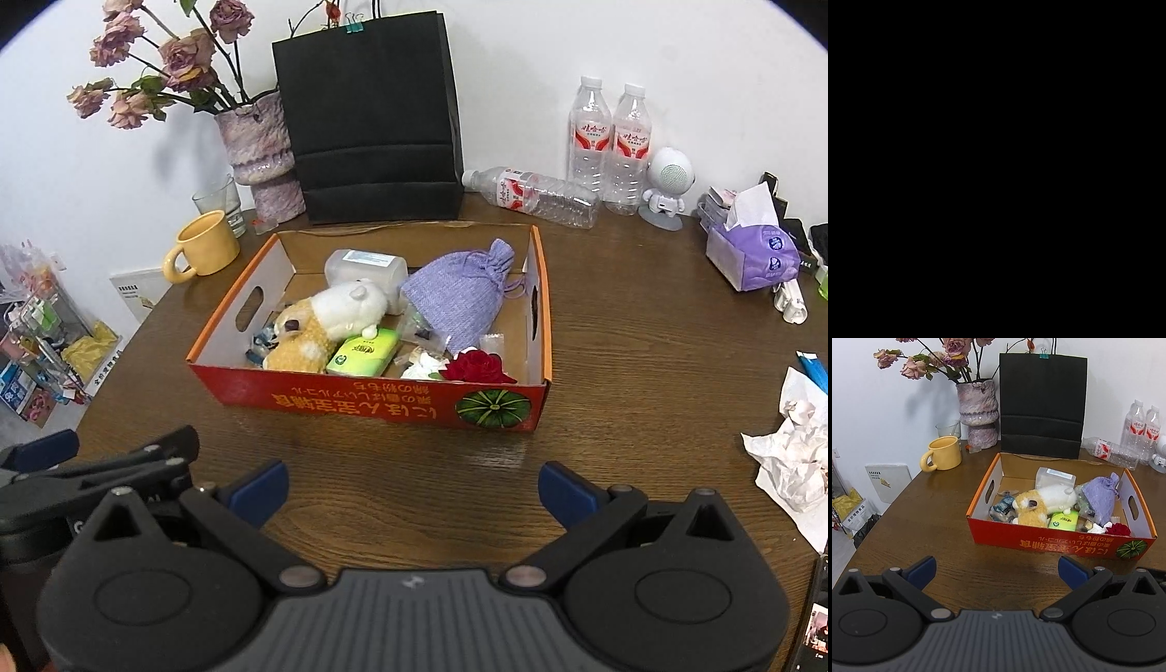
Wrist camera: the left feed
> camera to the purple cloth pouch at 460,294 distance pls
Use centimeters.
37
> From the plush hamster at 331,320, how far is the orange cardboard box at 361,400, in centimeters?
9
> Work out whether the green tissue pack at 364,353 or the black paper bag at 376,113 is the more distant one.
black paper bag
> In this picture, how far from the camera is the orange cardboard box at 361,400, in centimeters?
32
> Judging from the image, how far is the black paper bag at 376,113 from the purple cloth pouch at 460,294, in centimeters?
32
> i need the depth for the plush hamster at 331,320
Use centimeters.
36
